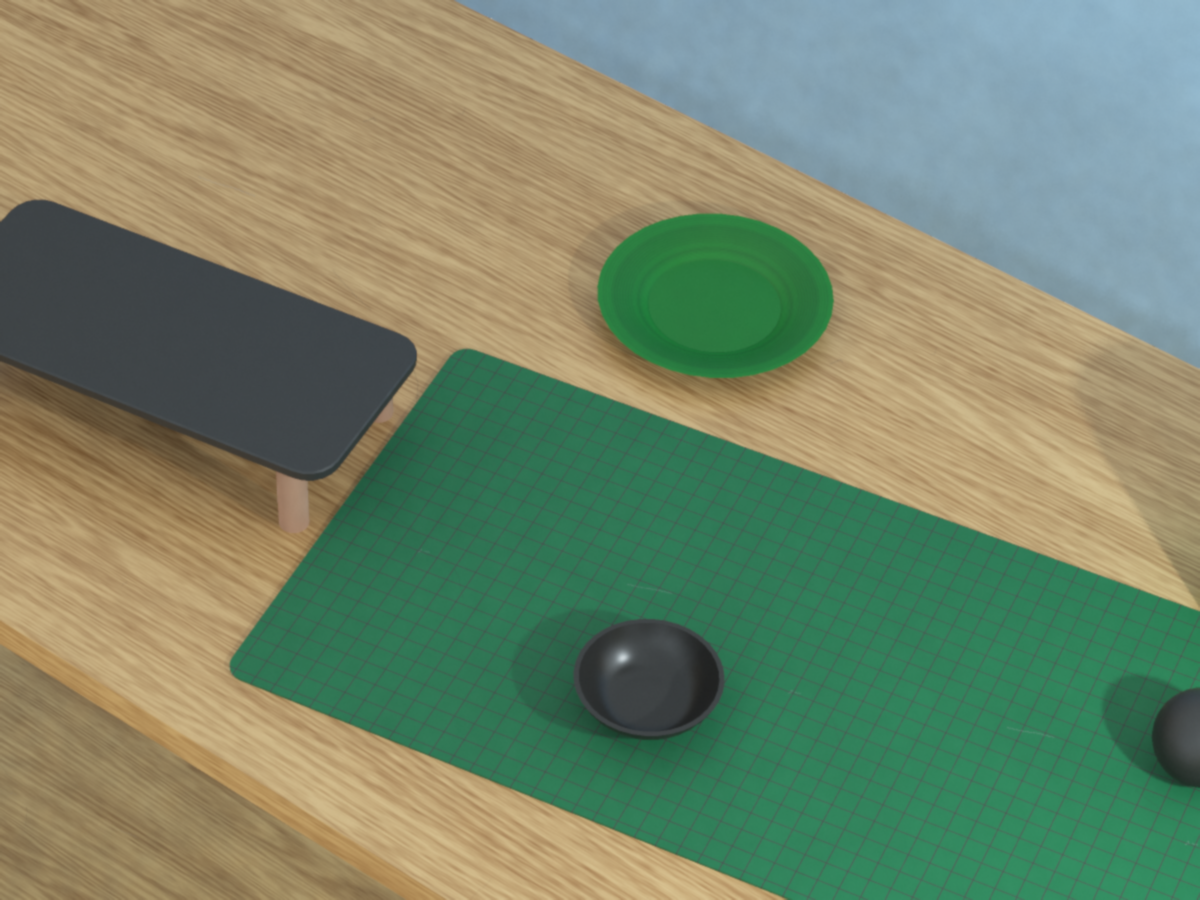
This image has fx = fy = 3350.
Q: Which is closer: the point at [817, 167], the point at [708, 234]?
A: point at [708, 234]
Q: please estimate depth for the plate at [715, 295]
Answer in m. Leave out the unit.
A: 2.17
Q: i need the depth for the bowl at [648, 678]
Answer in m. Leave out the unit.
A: 1.95
